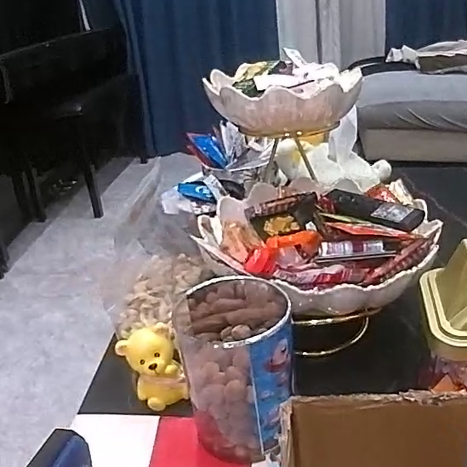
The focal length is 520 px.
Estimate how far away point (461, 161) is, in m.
1.876
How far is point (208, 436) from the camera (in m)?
0.455
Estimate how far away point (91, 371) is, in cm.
121.0
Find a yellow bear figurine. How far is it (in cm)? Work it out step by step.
Location: (146, 350)
Opposite edges: (137, 328), (173, 404)
Span in pixels = √((173 − 137)² + (404 − 328)²) = 84 px
Physical span ≈ 8.6 cm
Distance from the camera = focal length × physical span / span in pixels = 520 × 8.6 / 84 = 53.2 cm
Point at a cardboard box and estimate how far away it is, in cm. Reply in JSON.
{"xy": [387, 457], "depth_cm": 32.9}
